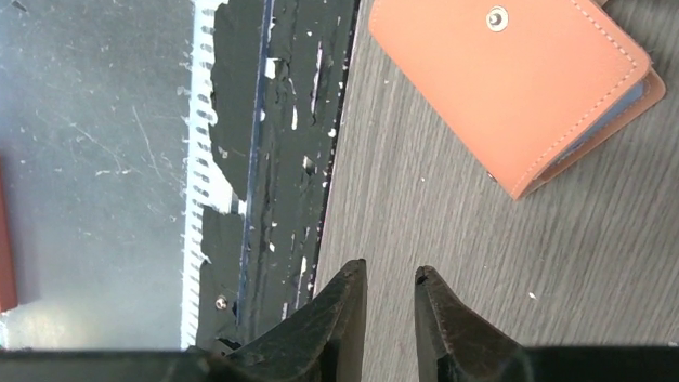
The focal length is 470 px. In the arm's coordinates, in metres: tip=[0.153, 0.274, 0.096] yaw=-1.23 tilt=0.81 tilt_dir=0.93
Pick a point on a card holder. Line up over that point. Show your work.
Card holder: at (530, 71)
Spot straight below the gripper: (485, 218)
Offset right in the picture: about 0.027 m
Offset up in the picture: about 0.065 m
Picture right, in the arm's axes = (cos(yaw), sin(yaw)) = (cos(-1.23), sin(-1.23)) = (0.334, -0.942)
Picture up, in the arm's axes = (-sin(yaw), cos(yaw)) = (0.942, 0.334)
Move = offset right * picture right + offset up * picture up = 0.027 * (0.334, -0.942) + 0.065 * (0.942, 0.334) = (0.070, -0.004) m
Goal = tip + move = (0.153, 0.274) + (0.070, -0.004) = (0.223, 0.270) m
Distance to move = sqrt(0.070^2 + (-0.004)^2) = 0.070 m
Lined up before moving (within 0.02 m)? 0.070 >= 0.02, so no
